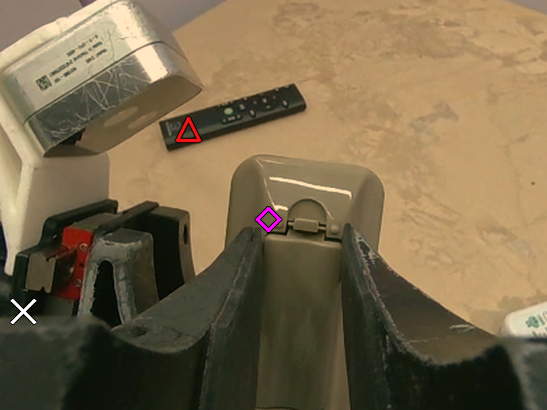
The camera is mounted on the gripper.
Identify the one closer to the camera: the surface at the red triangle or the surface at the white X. The surface at the white X
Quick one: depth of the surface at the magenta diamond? 14.8 cm
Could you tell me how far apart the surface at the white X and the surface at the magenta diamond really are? 6.8 cm
